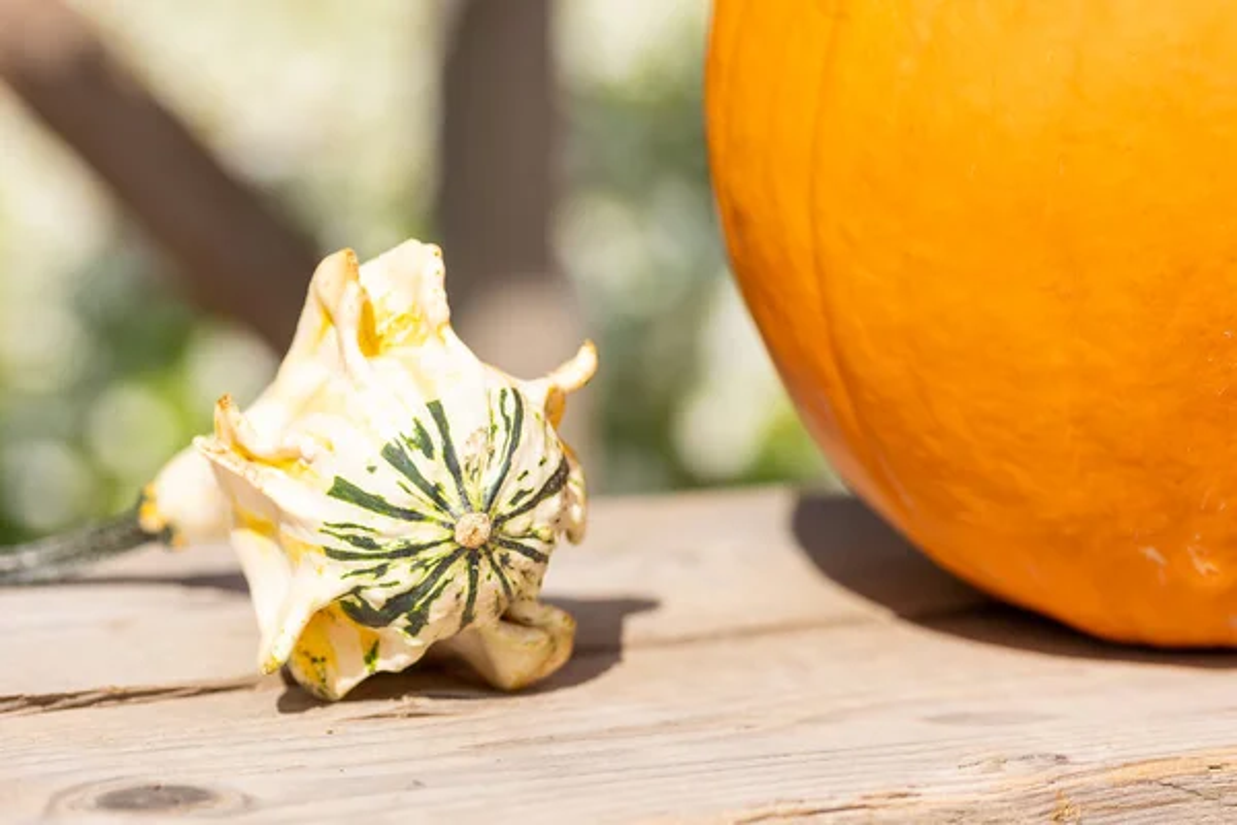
the decorative gourd near (388, 489) grasp width (cm) ... 9.5
